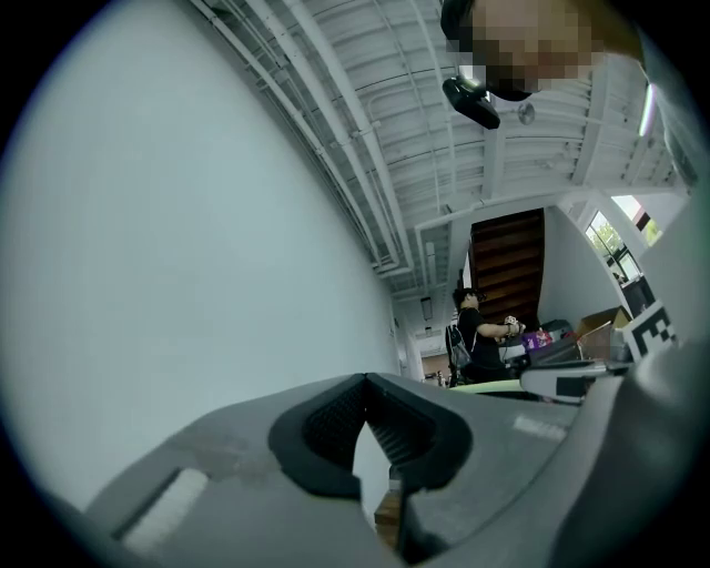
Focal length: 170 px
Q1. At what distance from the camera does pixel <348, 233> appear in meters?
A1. 1.62m.

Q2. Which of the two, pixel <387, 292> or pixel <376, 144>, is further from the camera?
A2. Pixel <387, 292>.

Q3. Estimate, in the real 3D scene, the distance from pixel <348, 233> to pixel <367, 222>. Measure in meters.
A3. 0.39m.

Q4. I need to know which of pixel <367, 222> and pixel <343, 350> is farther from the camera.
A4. Pixel <367, 222>.

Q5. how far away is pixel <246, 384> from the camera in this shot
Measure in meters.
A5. 0.35m.

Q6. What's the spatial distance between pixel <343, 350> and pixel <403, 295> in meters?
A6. 2.46m.

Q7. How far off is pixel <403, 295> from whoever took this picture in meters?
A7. 3.17m.

